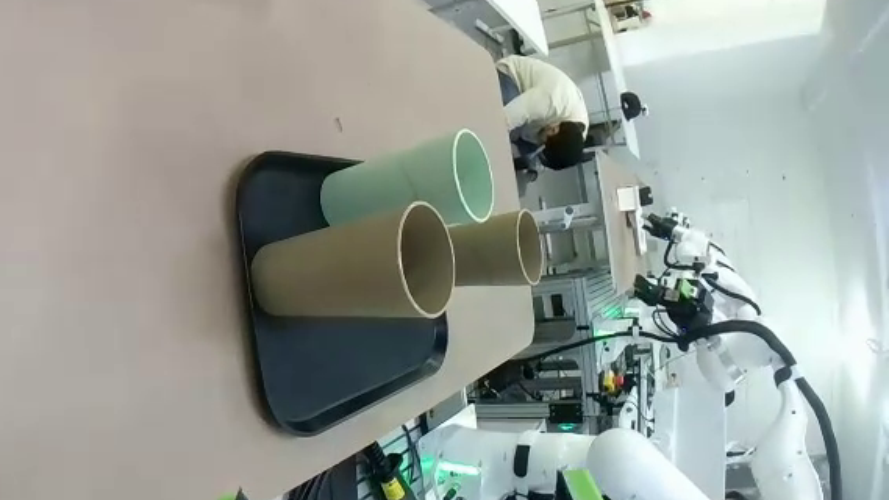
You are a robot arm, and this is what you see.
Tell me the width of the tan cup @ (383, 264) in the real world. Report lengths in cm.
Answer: 7.1 cm
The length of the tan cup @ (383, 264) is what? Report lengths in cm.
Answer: 16.9 cm
